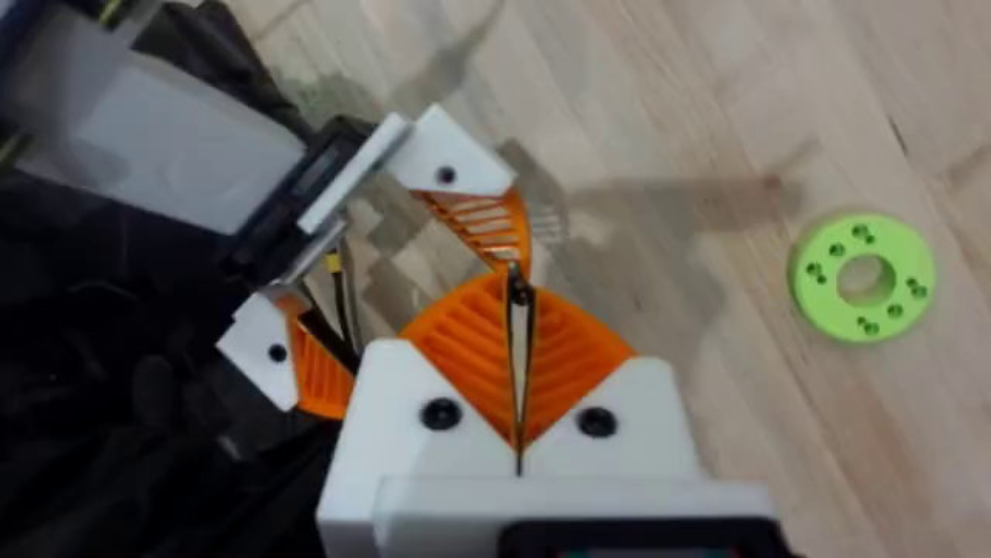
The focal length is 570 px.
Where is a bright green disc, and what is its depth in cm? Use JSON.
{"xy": [864, 316], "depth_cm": 39.2}
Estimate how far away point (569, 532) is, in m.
0.100
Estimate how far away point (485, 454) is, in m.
0.124
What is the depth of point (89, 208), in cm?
151.9
